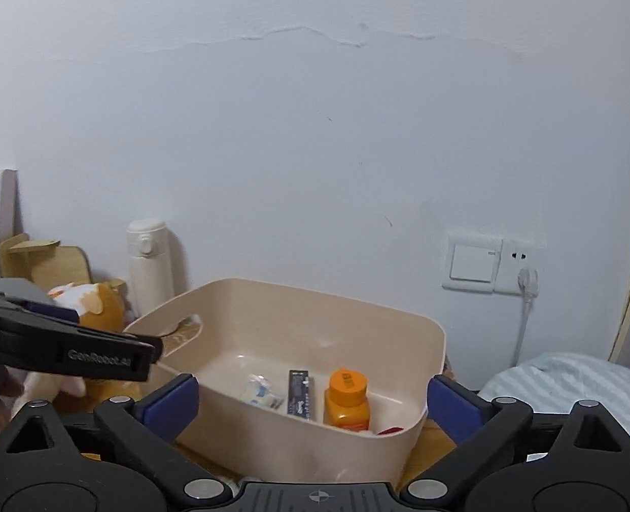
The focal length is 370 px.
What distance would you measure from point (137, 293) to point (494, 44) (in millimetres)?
661

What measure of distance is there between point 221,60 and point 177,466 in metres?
0.562

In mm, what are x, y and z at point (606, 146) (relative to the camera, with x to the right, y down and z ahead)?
(478, -195, 471)

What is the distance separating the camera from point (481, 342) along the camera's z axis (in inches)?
23.23

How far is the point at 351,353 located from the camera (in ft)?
1.477

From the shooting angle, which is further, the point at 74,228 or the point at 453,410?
the point at 74,228

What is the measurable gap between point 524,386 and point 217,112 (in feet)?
1.929

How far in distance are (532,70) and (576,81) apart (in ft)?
0.278

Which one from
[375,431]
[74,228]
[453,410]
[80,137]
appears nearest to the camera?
[453,410]

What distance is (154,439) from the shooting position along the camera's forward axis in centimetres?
6.9

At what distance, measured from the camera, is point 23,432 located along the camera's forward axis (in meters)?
0.062

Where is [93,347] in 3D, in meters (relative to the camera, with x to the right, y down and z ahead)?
(-0.112, 0.043, 0.163)

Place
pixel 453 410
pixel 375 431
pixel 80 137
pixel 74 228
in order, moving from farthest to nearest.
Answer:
1. pixel 74 228
2. pixel 80 137
3. pixel 375 431
4. pixel 453 410

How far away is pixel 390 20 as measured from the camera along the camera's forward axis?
0.461 meters

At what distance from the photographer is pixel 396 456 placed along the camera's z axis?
0.803ft

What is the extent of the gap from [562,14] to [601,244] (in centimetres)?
39.5

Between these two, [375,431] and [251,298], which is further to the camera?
[251,298]

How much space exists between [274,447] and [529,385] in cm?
37.2

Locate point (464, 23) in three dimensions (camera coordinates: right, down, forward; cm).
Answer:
(21.5, -34.7, 44.9)

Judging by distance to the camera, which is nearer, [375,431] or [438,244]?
[375,431]

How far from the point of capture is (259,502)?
0.167 feet

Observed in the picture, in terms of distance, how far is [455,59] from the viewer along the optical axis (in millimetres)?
469

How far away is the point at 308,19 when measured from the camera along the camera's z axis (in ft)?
1.549
